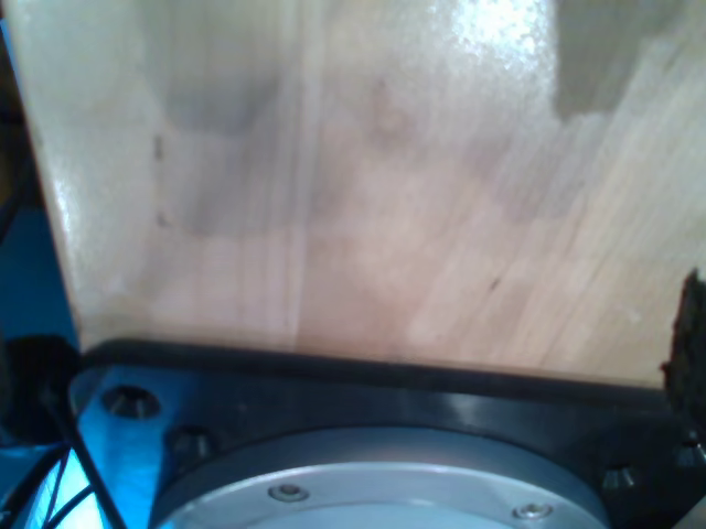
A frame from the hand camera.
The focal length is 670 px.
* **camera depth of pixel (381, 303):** 12.3 cm
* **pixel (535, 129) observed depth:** 9.7 cm
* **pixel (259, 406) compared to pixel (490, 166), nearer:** pixel (490, 166)
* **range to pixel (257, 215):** 10.9 cm
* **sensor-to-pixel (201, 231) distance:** 11.1 cm
